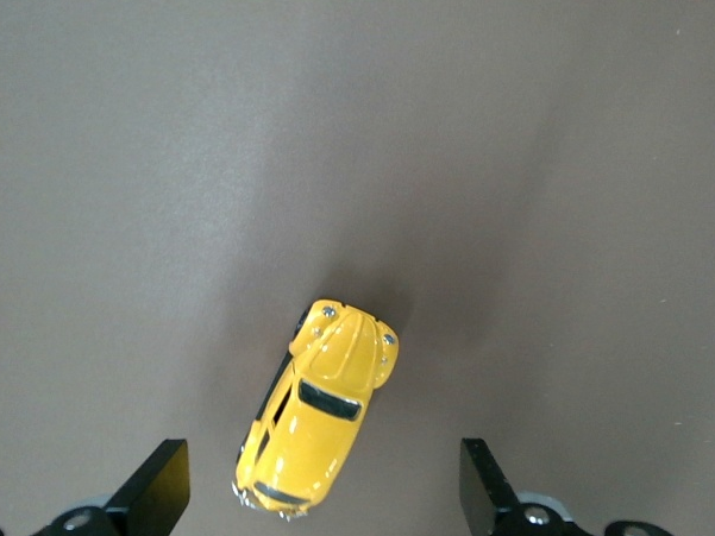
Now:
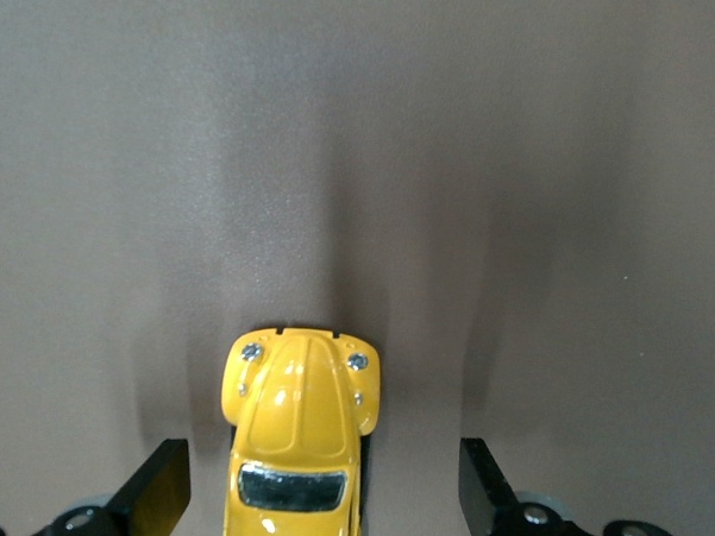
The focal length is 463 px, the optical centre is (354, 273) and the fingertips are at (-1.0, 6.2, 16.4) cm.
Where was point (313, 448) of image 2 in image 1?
[347, 382]
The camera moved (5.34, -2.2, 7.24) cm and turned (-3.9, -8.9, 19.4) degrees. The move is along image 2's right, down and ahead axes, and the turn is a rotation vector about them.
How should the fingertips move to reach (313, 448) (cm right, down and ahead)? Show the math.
Same point in image 1: (347, 382)
Lens distortion: small
Without the rotation = (347, 382) rotated by (3.9, 8.9, -19.4) degrees = (449, 335)
Shift in x = 449 - 313 = 136 px
Pixels from centre = 449 - 354 = 95 px
Depth = (focal length * move right - pixels from centre * move ahead) / shift = (463 * 5.34 - 95 * 7.24) / 136 = (2472.42 - 687.8) / 136 = 1784.62 / 136 = 13.1 cm
Right of the camera = (x - centre x) * depth / focal length = (313 - 354) * 13.1 / 463 = -1.2 cm
Down from the camera = (y - centre y) * depth / focal length = (448 - 273) * 13.1 / 463 = 5.0 cm
From the fingertips = (right, down, depth) - fingertips = (-1.2, 5.0, 13.1) - (-1.0, 6.2, 16.4) = (-0.2, -1.2, -3.3) cm
Between the fingers? maybe
